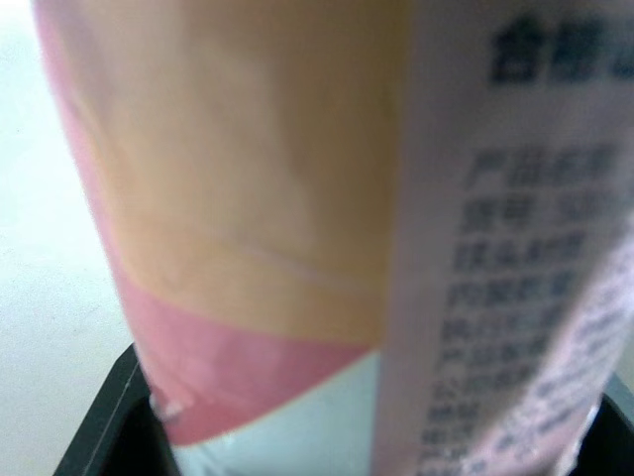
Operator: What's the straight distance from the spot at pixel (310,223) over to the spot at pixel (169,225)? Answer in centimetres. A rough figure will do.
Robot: 3
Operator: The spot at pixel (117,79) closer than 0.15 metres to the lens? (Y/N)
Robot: Y
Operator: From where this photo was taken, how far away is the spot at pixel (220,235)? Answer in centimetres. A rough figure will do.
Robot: 6
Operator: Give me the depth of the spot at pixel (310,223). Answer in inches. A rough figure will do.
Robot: 2
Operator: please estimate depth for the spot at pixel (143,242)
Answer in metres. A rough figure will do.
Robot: 0.07
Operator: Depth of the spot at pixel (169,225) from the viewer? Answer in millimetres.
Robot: 65
